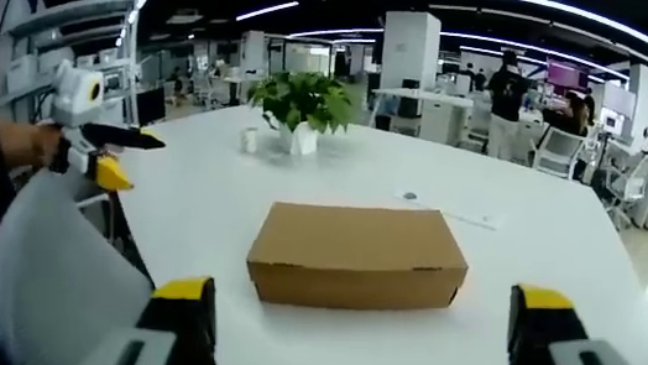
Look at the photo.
**Is the breadth of the plant smaller than 10 centimeters?
A. Yes
B. No**
B

**How distant is the plant at (x=299, y=107) from the shoe box at (x=356, y=254)?
A. 33.9 centimeters
B. 61.4 centimeters
C. 18.7 centimeters**
B

**the shoe box vs the plant, which is further away
A. the plant
B. the shoe box**
A

